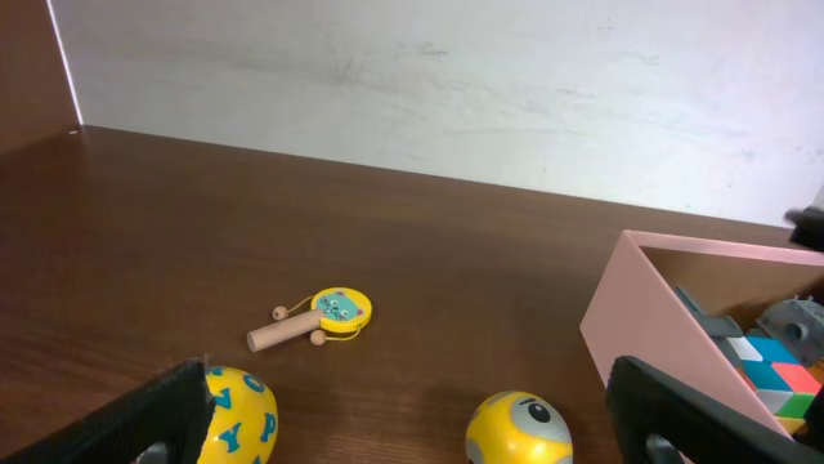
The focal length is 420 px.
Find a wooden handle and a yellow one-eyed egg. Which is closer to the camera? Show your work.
Wooden handle: pixel (281, 330), depth ≈ 30.9 cm
Yellow one-eyed egg: pixel (516, 431), depth ≈ 21.5 cm
Depths: 21.5 < 30.9
Closer to the camera: yellow one-eyed egg
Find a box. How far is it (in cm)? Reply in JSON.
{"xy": [739, 276], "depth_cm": 33.2}
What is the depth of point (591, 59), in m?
0.534
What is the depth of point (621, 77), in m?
0.541
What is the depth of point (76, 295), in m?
0.334
